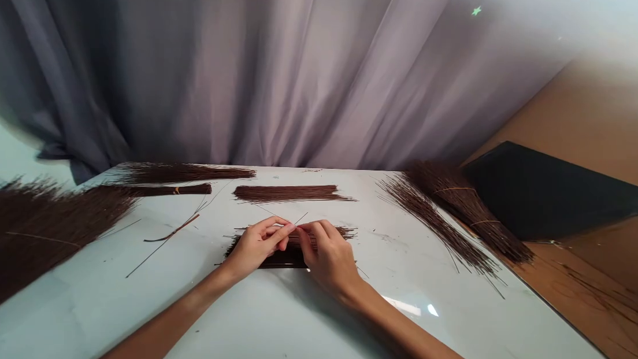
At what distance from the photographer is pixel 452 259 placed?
40.5 cm

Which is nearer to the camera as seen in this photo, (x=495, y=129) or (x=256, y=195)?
(x=256, y=195)

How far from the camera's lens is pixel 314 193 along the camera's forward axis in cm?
52.1

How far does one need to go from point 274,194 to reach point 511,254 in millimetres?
525

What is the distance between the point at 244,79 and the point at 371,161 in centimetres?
54.0

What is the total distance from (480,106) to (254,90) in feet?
1.906

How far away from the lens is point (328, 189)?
550 mm

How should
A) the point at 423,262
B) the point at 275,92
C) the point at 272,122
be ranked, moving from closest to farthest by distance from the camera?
1. the point at 423,262
2. the point at 275,92
3. the point at 272,122

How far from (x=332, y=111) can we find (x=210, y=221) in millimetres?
506

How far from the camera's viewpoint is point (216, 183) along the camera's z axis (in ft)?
1.652

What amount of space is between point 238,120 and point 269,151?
15.4 centimetres

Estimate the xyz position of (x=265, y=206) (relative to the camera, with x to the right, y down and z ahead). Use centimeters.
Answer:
(-13.4, 9.0, 43.7)

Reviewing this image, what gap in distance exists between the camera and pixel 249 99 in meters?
0.435

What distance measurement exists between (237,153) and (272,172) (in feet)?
0.479

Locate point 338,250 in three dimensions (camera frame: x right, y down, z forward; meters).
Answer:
(0.026, 0.136, 0.269)

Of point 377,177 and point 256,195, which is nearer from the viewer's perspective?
point 256,195

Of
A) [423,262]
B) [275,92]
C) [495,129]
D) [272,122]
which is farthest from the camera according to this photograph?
[495,129]

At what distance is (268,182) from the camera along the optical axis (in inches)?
21.40

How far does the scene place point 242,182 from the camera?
20.70 inches

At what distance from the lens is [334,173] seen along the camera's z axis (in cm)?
65.8

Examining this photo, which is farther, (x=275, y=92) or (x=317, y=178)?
(x=317, y=178)

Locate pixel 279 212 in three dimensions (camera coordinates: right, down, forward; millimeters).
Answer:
(-93, 104, 413)

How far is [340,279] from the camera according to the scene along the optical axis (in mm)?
259
